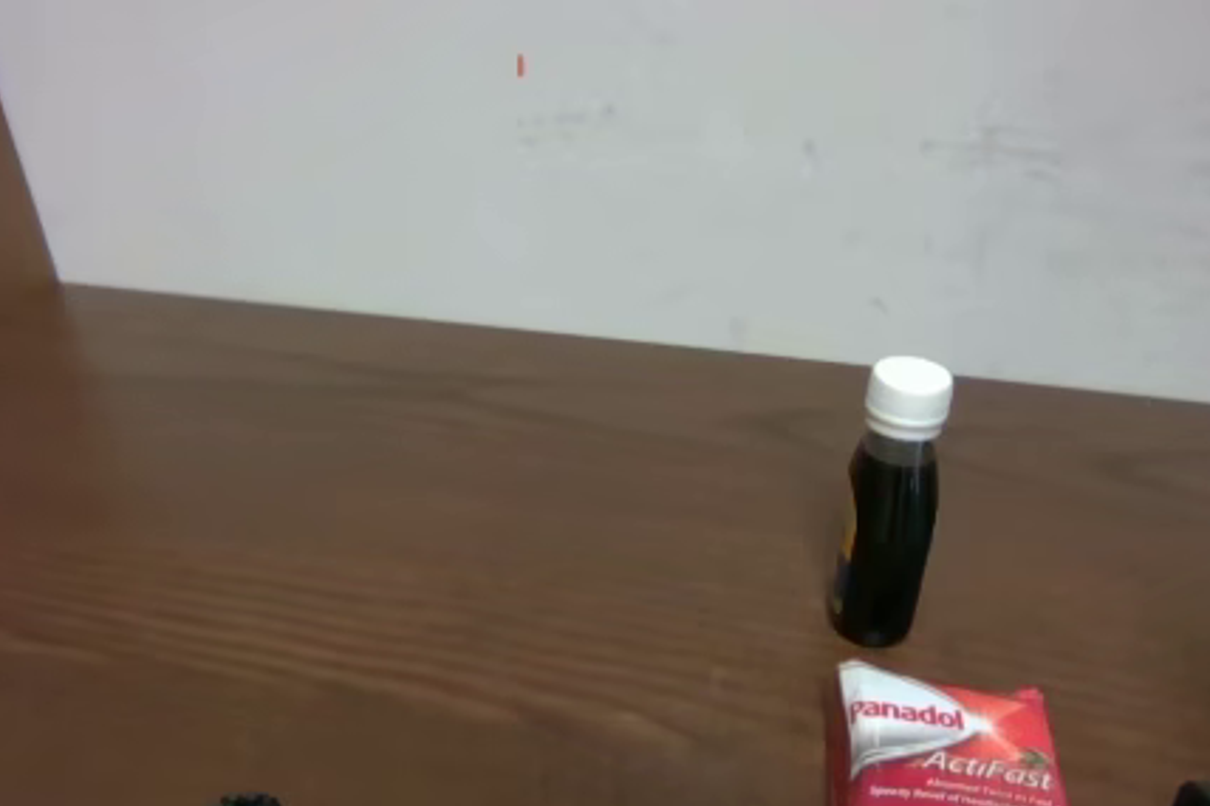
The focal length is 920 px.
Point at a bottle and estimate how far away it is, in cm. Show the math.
Position in the image: (889, 524)
Endpoints: (853, 496), (934, 508)
Size in the image = √((934 − 853)² + (508 − 496)²) = 82 px
Actual size ≈ 3.0 cm
Depth = focal length × actual size ÷ size in the image = 920 × 3.0 ÷ 82 = 33.7 cm
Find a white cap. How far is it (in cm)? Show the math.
Position in the image: (908, 383)
Endpoints: (870, 390), (948, 406)
Size in the image = √((948 − 870)² + (406 − 390)²) = 80 px
Actual size ≈ 2.7 cm
Depth = focal length × actual size ÷ size in the image = 920 × 2.7 ÷ 80 = 31.1 cm
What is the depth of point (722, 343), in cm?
60.0
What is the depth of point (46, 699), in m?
0.325
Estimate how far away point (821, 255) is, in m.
0.558
